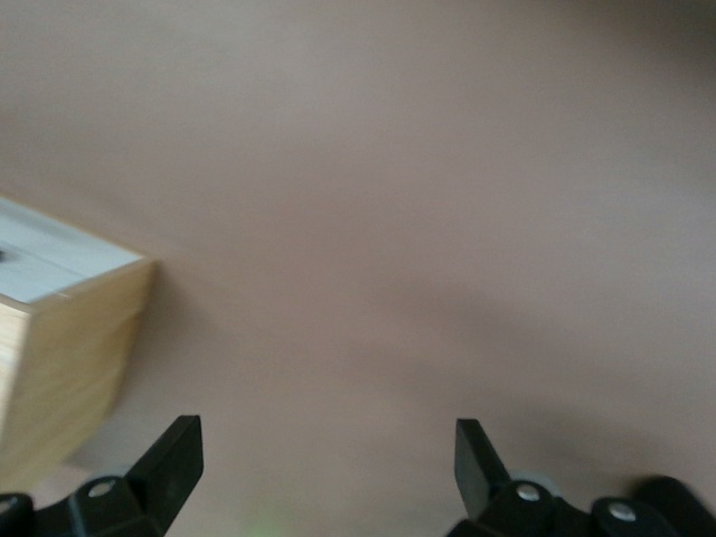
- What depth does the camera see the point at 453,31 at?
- 461 mm
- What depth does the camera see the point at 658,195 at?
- 489 mm
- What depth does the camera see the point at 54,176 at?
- 523 mm
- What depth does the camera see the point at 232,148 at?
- 503 mm
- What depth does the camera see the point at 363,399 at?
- 572 mm
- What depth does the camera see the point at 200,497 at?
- 625 mm
